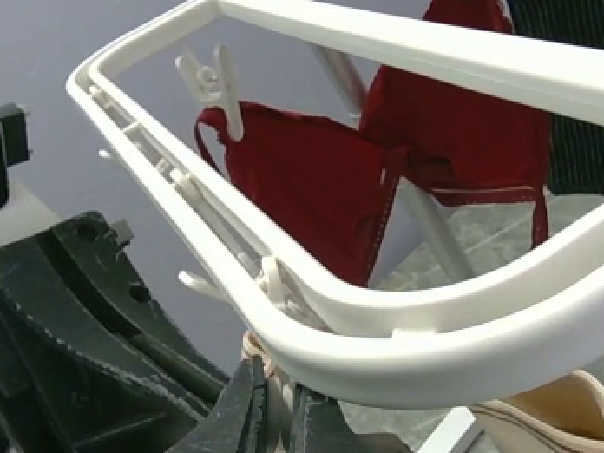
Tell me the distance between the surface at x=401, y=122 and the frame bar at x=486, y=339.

13 inches

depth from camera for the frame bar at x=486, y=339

4 inches

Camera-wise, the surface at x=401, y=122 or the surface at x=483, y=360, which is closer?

the surface at x=483, y=360

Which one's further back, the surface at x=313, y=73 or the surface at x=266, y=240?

the surface at x=313, y=73

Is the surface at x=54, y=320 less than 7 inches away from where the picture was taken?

no

